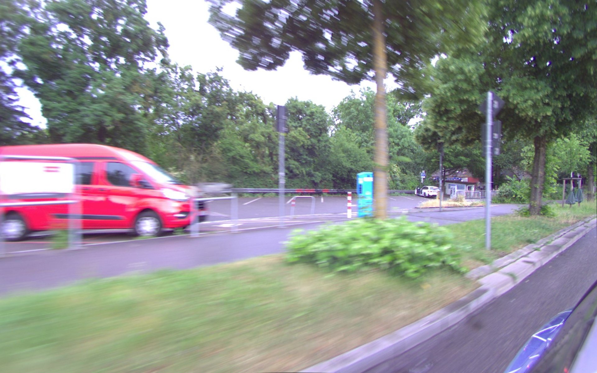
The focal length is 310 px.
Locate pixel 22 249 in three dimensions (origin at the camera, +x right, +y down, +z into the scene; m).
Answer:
(-4.94, 1.17, 5.61)

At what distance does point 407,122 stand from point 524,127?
148 ft

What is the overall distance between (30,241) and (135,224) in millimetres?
2264

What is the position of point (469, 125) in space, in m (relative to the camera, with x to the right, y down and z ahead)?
(7.46, -2.35, 13.15)

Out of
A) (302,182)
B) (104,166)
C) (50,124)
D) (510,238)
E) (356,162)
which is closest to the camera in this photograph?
(510,238)

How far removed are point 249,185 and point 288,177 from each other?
4.37 m

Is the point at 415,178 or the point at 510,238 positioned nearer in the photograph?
the point at 510,238

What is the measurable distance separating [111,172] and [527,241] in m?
10.2

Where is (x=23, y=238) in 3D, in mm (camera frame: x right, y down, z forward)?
(-6518, 1278, 7425)

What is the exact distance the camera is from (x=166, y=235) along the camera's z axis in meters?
7.07

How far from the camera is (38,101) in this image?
16.7 meters

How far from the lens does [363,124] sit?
1912 inches

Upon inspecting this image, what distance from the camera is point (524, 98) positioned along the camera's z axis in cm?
989

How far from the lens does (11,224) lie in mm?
7383

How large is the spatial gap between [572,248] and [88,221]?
1169cm

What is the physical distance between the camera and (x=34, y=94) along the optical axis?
18.9 meters

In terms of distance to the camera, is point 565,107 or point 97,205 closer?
point 97,205

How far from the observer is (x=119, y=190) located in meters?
7.35

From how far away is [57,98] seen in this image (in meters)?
16.9

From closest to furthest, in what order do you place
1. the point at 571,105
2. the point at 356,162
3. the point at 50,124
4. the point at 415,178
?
the point at 571,105, the point at 50,124, the point at 356,162, the point at 415,178

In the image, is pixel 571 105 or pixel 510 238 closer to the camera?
pixel 510 238

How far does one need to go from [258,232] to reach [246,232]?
1.08 ft

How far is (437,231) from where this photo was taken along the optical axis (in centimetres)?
790
